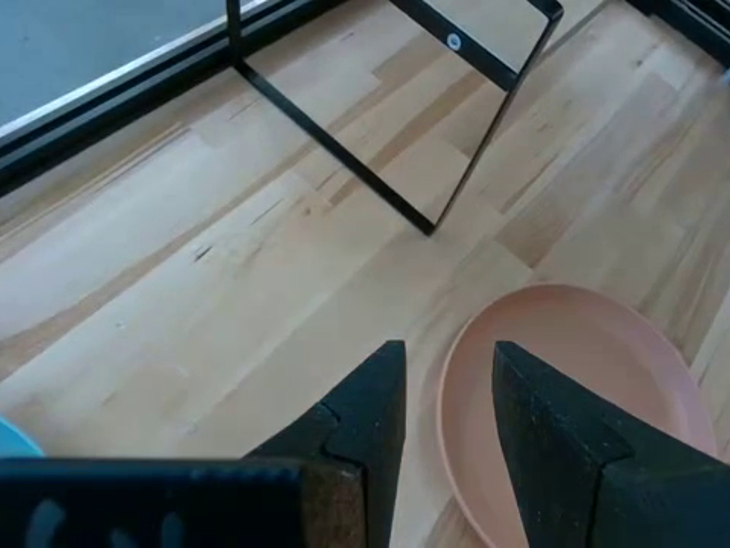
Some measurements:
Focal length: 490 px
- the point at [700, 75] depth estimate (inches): 19.2
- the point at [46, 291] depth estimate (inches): 11.8
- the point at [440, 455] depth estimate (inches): 11.4
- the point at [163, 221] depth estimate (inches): 12.9
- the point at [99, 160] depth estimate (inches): 13.4
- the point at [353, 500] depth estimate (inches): 1.9
